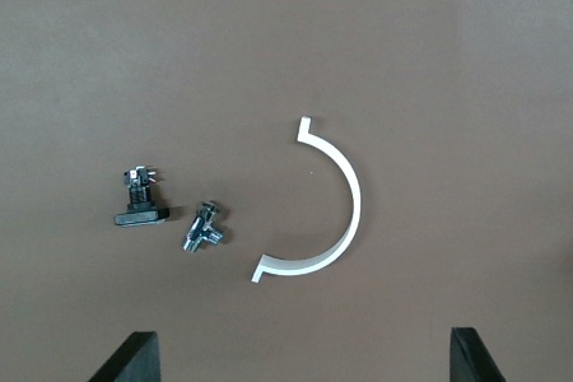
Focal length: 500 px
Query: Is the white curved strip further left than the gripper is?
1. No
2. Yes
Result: 2
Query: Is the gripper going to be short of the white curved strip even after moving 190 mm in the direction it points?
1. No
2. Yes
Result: 2
